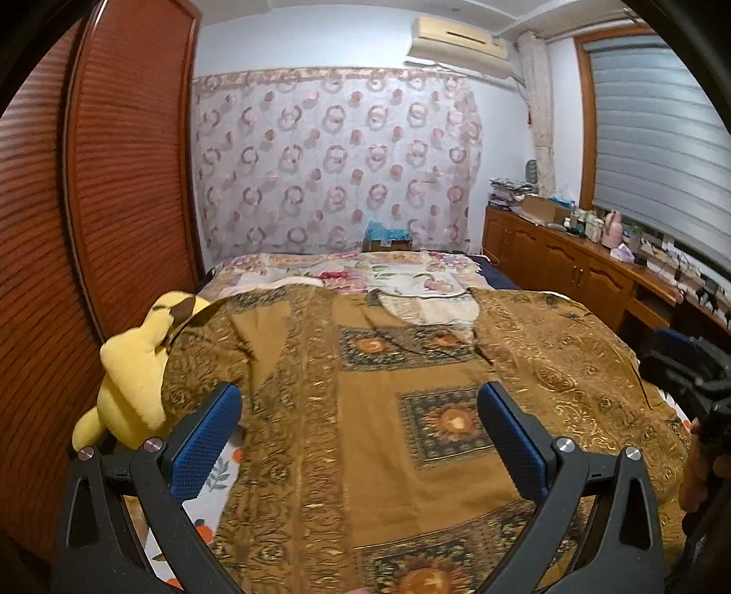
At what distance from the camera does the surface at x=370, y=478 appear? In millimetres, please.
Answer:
203 mm.
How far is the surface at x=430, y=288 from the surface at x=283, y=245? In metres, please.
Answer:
1.363 m.
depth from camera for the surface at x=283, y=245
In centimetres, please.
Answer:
211.4 cm.
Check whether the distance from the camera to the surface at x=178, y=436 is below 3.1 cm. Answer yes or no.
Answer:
No.
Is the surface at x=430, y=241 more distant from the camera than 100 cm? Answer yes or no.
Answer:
Yes.
